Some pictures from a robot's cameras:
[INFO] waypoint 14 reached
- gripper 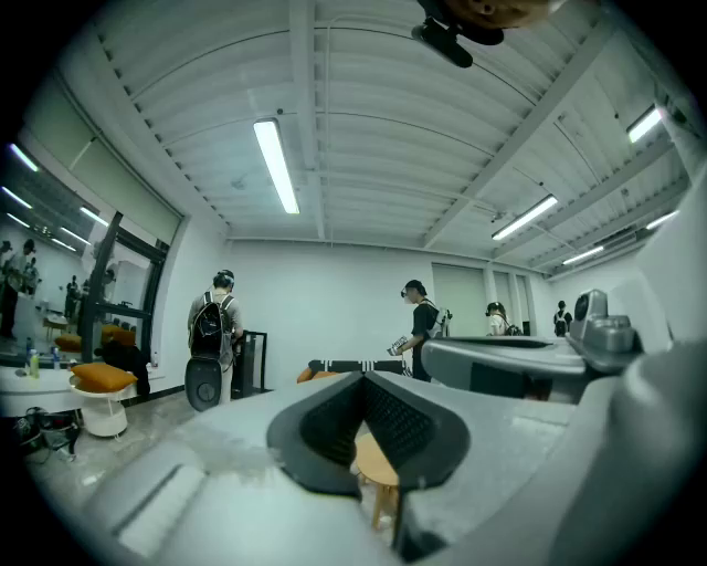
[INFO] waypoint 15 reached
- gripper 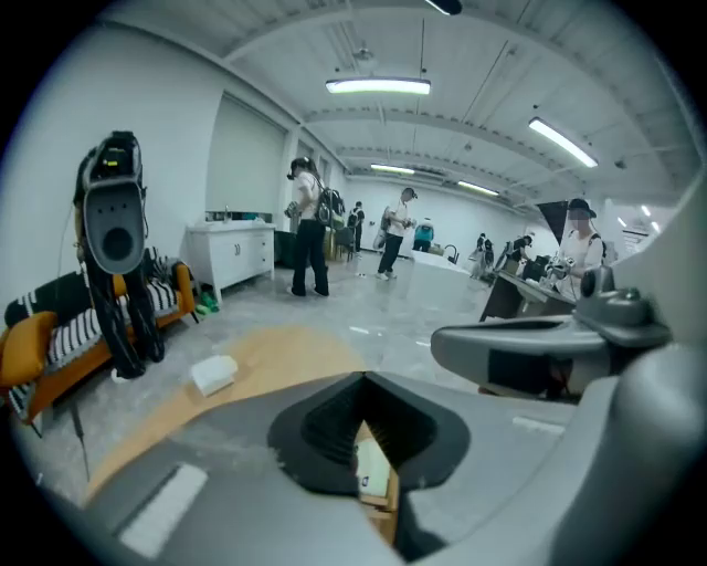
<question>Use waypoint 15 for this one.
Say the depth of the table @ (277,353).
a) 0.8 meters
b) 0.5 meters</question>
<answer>b</answer>
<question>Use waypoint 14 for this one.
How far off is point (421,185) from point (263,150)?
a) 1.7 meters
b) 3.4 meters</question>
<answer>a</answer>
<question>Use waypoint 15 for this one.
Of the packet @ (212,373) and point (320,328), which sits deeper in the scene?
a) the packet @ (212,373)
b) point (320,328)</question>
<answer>b</answer>
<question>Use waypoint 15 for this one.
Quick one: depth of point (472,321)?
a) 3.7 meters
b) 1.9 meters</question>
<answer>b</answer>
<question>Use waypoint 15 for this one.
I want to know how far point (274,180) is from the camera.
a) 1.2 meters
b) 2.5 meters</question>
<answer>b</answer>
